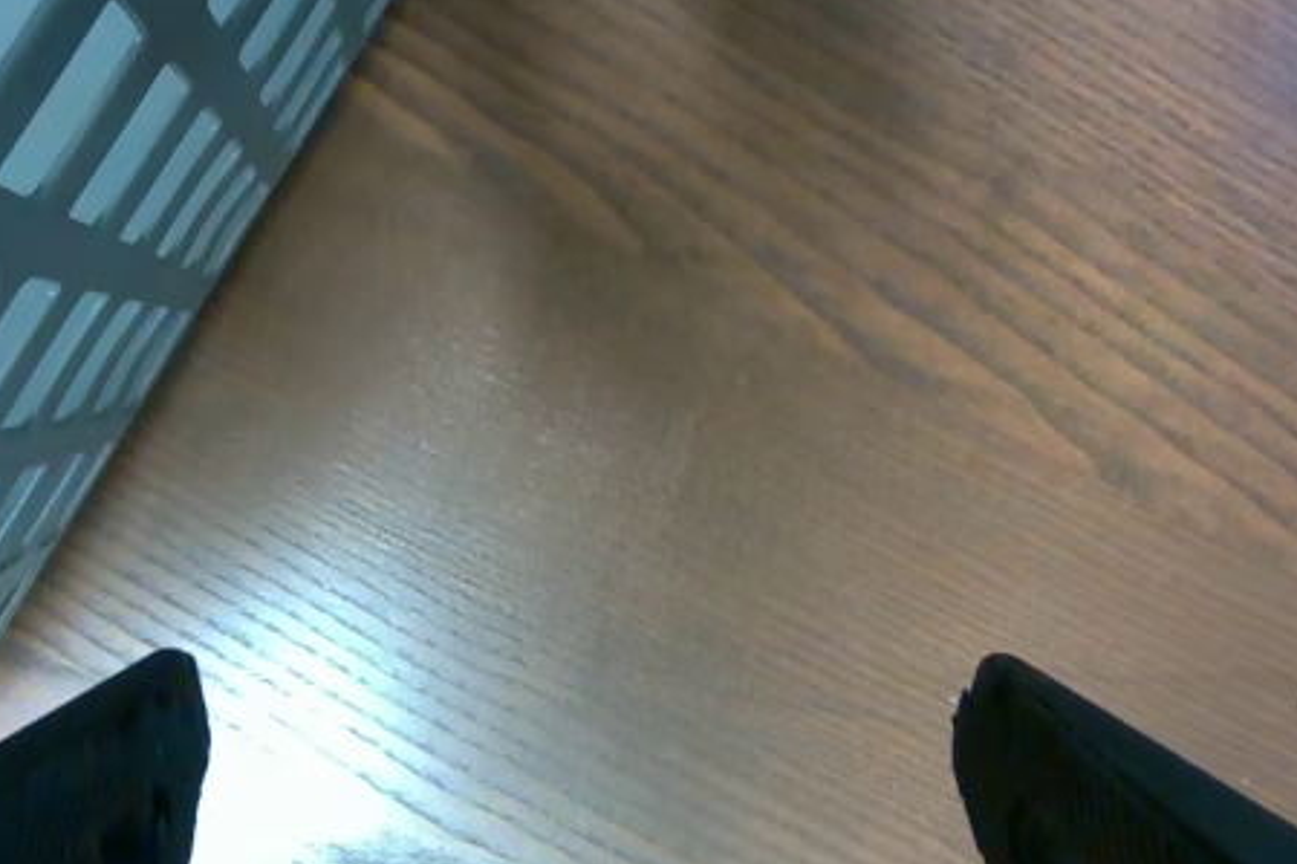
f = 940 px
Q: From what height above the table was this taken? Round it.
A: about 29 cm
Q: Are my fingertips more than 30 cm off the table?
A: no
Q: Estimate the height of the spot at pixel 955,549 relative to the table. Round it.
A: about 0 cm
